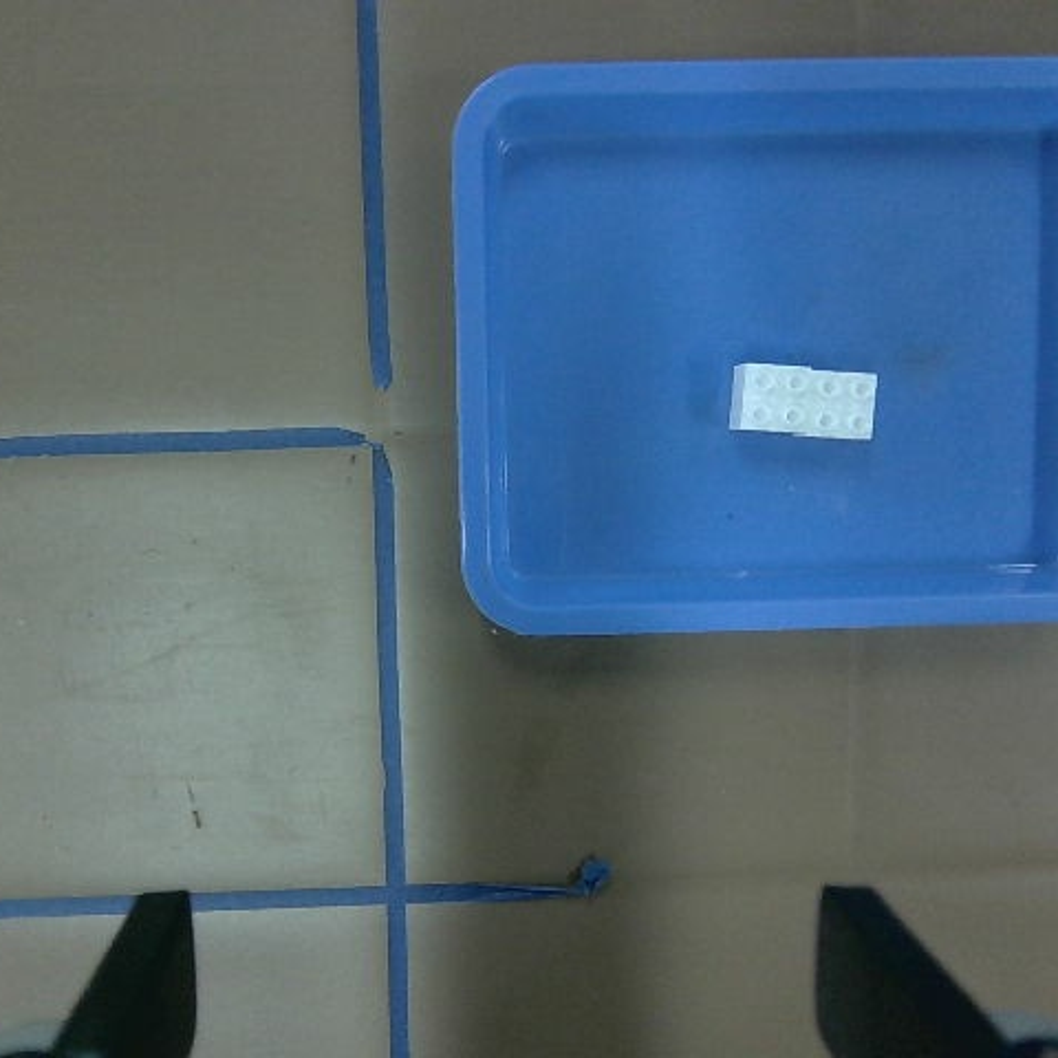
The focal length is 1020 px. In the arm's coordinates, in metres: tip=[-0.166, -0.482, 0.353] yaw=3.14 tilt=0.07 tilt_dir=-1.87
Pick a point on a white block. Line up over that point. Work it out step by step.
White block: pixel (781, 397)
Where the gripper would land: (448, 613)
Offset right in the image ≈ 0.162 m
Offset up in the image ≈ 0.103 m
Image right, in the arm's axes = (cos(yaw), sin(yaw)) = (cos(3.14), sin(3.14)) = (-1.000, 0.002)
Image up, in the arm's axes = (-sin(yaw), cos(yaw)) = (-0.002, -1.000)
Move = offset right × image right + offset up × image up = 0.162 × (-1.000, 0.002) + 0.103 × (-0.002, -1.000) = (-0.162, -0.103) m
Goal = tip + move = (-0.166, -0.482) + (-0.162, -0.103) = (-0.328, -0.585) m
Length of the move = √((-0.162)² + (-0.103)²) = 0.192 m
Already lined up (within 0.02 m)? 0.192 ≥ 0.02, so no
